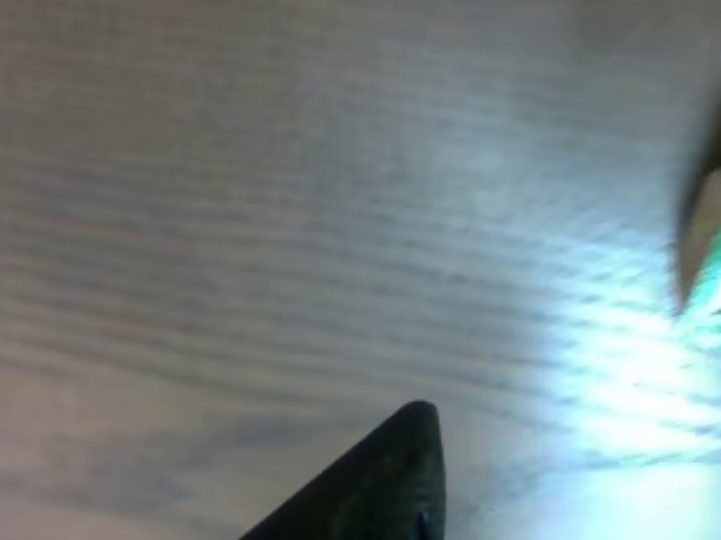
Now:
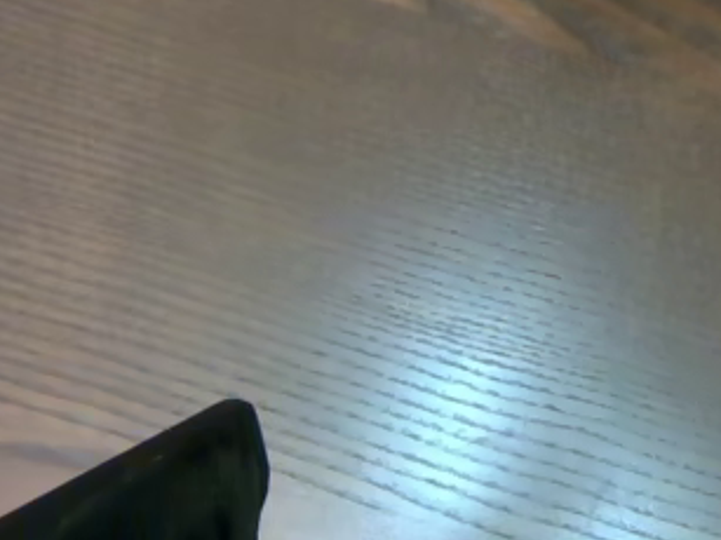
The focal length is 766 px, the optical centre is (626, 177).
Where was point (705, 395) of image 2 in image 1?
[448, 171]
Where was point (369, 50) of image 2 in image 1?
out of view
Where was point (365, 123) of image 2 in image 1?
out of view
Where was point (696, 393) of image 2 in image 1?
[433, 169]
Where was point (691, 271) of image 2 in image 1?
out of view
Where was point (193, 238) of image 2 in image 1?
out of view
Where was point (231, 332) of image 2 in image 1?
out of view
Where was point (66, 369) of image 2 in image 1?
out of view
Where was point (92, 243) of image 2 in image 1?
out of view
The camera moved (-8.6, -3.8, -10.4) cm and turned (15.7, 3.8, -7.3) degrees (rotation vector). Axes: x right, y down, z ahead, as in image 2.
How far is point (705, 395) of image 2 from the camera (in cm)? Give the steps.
Match in image 1: (448, 171)
Lens distortion: small
With the camera's turn undone = (448, 171) rotated by (-15.7, -3.8, 7.3) degrees = (375, 360)
Disparity in x = 375 − 705 = -330 px
Pixels from centre = 375 − 626 = -251 px
Depth = (focal length × move right − pixels from centre × move ahead) ÷ disparity = (766 × (-8.6) − (-251) × (-10.4)) ÷ (-330) = (-6587.6 − 2610.4) ÷ (-330) = -9198 ÷ (-330) = 27.9 cm
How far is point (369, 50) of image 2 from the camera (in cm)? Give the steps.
Match in image 1: out of view, so can't triangulate
Estimated depth ≈ 26.5 cm
